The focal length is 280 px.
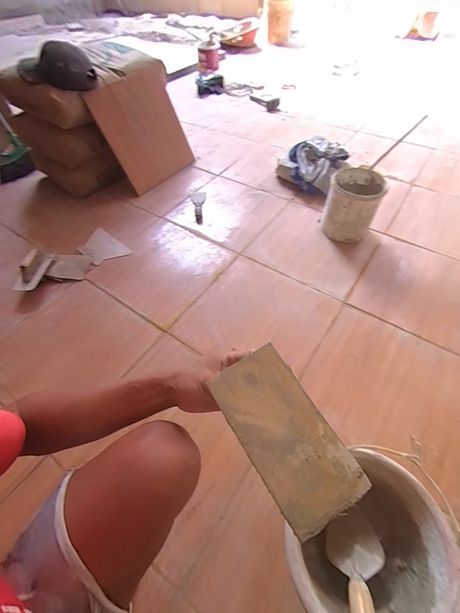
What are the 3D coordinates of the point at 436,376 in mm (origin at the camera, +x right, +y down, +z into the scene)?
(531, 180, 714)

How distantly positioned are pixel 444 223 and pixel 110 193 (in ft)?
4.487

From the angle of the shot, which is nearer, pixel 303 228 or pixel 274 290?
pixel 274 290

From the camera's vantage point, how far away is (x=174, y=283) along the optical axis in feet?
3.072

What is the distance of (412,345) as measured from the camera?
767mm

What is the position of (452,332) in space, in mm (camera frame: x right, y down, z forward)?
(627, 73, 784)

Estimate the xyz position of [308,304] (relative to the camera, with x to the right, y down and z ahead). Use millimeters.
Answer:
(240, -6, 852)

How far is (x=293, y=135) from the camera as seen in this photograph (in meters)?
1.479

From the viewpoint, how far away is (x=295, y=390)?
0.303 meters

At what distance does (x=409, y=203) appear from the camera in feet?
3.672

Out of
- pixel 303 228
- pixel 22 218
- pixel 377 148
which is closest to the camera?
pixel 303 228

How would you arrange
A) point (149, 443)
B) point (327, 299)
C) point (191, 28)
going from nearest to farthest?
point (149, 443) → point (327, 299) → point (191, 28)

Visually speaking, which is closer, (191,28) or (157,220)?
(157,220)

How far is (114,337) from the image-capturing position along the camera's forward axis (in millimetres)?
807

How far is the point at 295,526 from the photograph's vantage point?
0.246 meters

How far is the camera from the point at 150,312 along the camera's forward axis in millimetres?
867

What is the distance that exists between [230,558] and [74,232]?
114.4 cm

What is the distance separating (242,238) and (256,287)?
0.811ft

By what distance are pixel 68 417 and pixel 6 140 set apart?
1.541 m

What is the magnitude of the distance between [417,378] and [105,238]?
1.077 metres

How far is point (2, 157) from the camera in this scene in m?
1.311

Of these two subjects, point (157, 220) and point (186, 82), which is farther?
point (186, 82)

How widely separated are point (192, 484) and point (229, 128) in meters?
1.684
